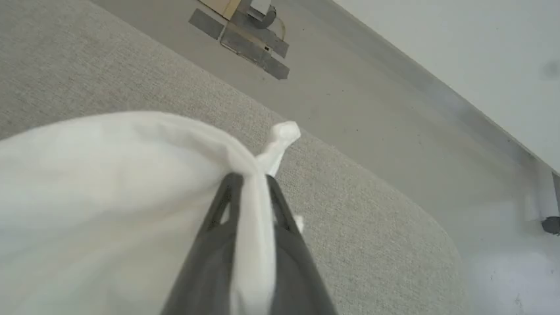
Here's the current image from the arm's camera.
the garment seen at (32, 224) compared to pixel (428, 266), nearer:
the garment seen at (32, 224)
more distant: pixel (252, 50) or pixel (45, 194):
pixel (252, 50)
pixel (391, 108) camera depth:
960 mm
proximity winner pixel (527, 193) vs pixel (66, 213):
pixel (66, 213)
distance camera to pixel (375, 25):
858 mm
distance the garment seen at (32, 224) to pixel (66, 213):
12 mm
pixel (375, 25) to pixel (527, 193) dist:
764 mm
